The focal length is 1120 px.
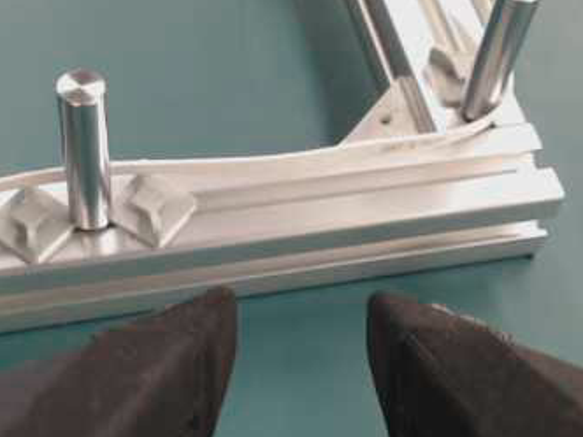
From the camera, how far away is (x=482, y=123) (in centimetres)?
34.4

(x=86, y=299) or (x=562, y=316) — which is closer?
(x=86, y=299)

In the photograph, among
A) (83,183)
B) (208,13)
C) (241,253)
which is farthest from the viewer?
(208,13)

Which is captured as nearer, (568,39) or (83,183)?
(83,183)

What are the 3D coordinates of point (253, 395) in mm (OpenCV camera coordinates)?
(-11, 50, 313)

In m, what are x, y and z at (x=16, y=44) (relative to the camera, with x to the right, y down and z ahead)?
(-0.095, -0.060, 0.385)

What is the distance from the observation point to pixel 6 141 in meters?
0.359

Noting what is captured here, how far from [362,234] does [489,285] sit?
0.047 meters

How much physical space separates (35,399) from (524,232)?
270 millimetres

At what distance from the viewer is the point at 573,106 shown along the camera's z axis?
1.298 feet

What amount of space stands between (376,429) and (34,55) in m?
0.176

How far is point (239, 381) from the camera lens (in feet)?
1.032

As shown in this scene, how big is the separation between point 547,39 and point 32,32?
18.5 cm

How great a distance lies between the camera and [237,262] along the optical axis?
0.325 meters

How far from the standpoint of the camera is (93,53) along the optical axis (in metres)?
0.387

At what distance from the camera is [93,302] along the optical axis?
12.47 inches

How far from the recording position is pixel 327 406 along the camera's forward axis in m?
0.314

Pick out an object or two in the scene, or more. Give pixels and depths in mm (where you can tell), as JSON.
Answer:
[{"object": "corner pin", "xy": [506, 39], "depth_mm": 320}, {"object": "cable", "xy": [244, 174]}]
